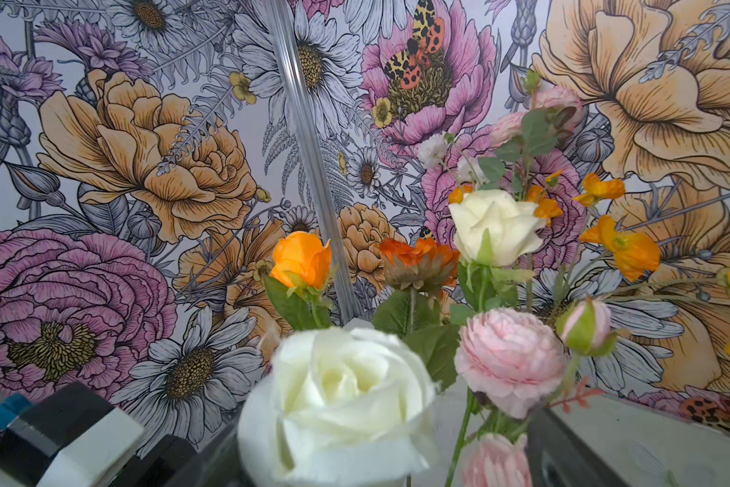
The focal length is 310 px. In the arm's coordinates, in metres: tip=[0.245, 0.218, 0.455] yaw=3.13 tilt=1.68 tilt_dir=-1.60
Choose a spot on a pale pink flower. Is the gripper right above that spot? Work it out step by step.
Pale pink flower: at (498, 470)
Going straight down, the gripper lands at: (396, 417)
Gap right in the image ≈ 0.038 m
Gap up in the image ≈ 0.043 m (measured parallel to the ground, though from here the point appears below the landing spot)
Image right, in the arm's axes = (cos(yaw), sin(yaw)) = (cos(3.13), sin(3.13)) = (-1.000, 0.012)
Image up, in the arm's axes = (-sin(yaw), cos(yaw)) = (-0.012, -1.000)
Move = gap right × image right + gap up × image up = 0.038 × (-1.000, 0.012) + 0.043 × (-0.012, -1.000) = (-0.039, -0.043) m
New position = tip + move = (0.245, 0.218) + (-0.039, -0.043) = (0.206, 0.175) m
Distance to move = √((-0.039)² + (-0.043)²) = 0.058 m
Lined up (within 0.02 m)? 0.058 ≥ 0.02, so no
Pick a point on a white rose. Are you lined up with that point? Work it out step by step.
White rose: at (488, 210)
Going straight down, the gripper lands at: (396, 417)
Gap right in the image ≈ 0.074 m
Gap up in the image ≈ 0.172 m
Image right, in the arm's axes = (cos(yaw), sin(yaw)) = (cos(3.13), sin(3.13)) = (-1.000, 0.012)
Image up, in the arm's axes = (-sin(yaw), cos(yaw)) = (-0.012, -1.000)
Move = gap right × image right + gap up × image up = 0.074 × (-1.000, 0.012) + 0.172 × (-0.012, -1.000) = (-0.076, -0.171) m
New position = tip + move = (0.245, 0.218) + (-0.076, -0.171) = (0.169, 0.047) m
Distance to move = √((-0.076)² + (-0.171)²) = 0.187 m
Lined up (within 0.02 m)? 0.187 ≥ 0.02, so no
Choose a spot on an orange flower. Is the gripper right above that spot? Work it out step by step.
Orange flower: at (301, 255)
Going straight down, the gripper lands at: (396, 417)
Gap right in the image ≈ -0.098 m
Gap up in the image ≈ 0.209 m
Image right, in the arm's axes = (cos(yaw), sin(yaw)) = (cos(3.13), sin(3.13)) = (-1.000, 0.012)
Image up, in the arm's axes = (-sin(yaw), cos(yaw)) = (-0.012, -1.000)
Move = gap right × image right + gap up × image up = -0.098 × (-1.000, 0.012) + 0.209 × (-0.012, -1.000) = (0.095, -0.210) m
New position = tip + move = (0.245, 0.218) + (0.095, -0.210) = (0.340, 0.008) m
Distance to move = √(0.095² + (-0.210)²) = 0.230 m
Lined up (within 0.02 m)? 0.230 ≥ 0.02, so no
